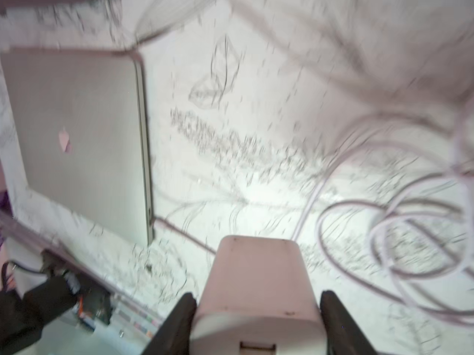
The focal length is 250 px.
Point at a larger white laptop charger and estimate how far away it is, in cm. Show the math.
Position in the image: (257, 334)
Opposite edges: (197, 308), (320, 315)
Span in the image = √((320 - 197)² + (315 - 308)²) = 123 px
Physical span ≈ 4.0 cm
Distance = focal length × physical span / span in the image = 250 × 4.0 / 123 = 8.1 cm
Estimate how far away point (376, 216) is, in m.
0.189
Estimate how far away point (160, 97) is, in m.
0.262
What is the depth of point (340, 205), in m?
0.197
